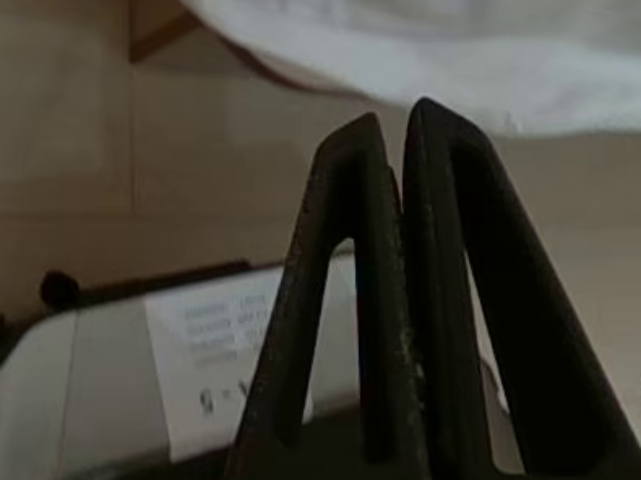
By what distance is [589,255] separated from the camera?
120.4 centimetres

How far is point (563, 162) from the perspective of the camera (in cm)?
119.2

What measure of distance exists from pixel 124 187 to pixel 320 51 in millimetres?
335

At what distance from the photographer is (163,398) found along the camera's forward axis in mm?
620

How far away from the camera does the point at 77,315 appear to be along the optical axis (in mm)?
603

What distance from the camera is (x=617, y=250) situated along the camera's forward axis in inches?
48.50

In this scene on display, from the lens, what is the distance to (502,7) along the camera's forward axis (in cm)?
59.5

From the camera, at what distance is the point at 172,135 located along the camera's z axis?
0.93 metres

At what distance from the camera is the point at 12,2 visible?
0.85 metres

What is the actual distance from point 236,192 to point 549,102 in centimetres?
33.3

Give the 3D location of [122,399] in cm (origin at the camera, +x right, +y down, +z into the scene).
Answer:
(-11.3, 9.0, 60.6)

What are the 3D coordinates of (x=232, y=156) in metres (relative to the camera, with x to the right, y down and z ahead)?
(-0.080, -0.077, 0.961)

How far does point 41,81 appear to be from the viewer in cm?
86.5

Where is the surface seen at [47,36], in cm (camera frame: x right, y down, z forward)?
(-22.6, -17.0, 86.8)
